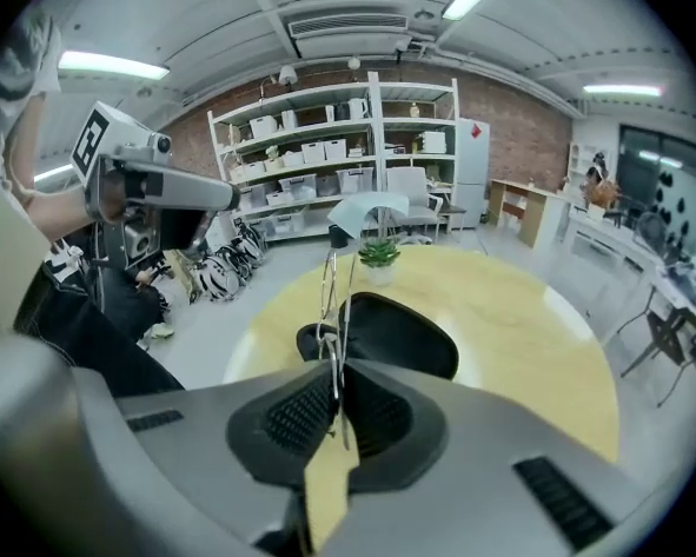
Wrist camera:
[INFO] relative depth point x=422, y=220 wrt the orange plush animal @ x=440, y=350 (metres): Not in the image
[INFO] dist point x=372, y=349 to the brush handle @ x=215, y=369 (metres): No brush handle visible
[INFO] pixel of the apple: Not visible
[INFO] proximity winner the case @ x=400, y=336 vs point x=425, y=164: case @ x=400, y=336
